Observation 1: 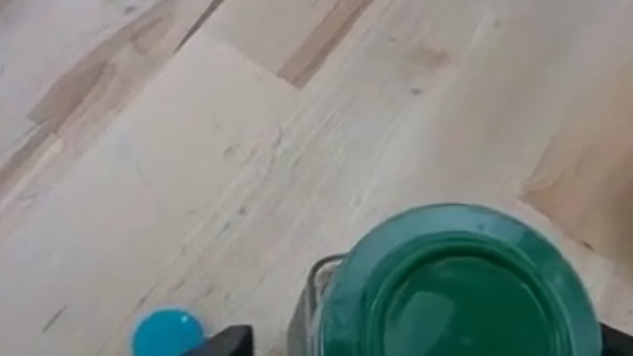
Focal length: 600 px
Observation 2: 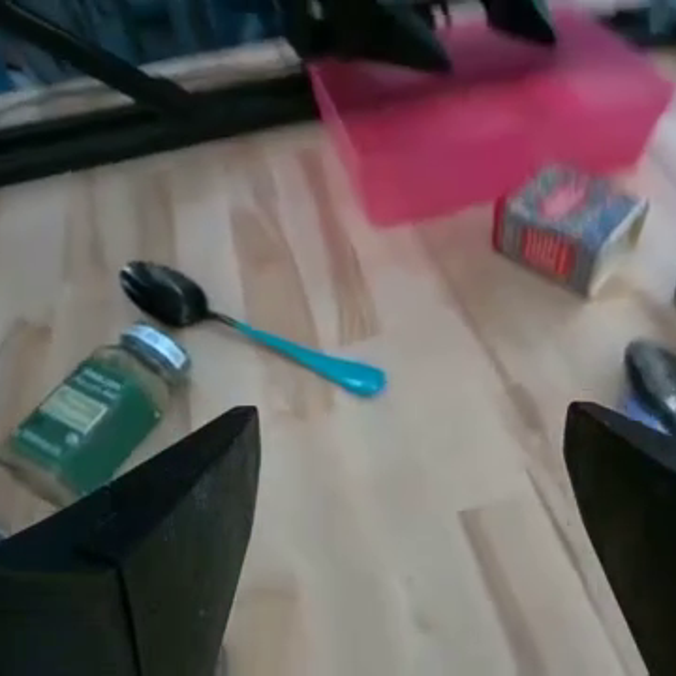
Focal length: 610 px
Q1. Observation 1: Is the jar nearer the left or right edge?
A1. right

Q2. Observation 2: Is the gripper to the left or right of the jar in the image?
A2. right

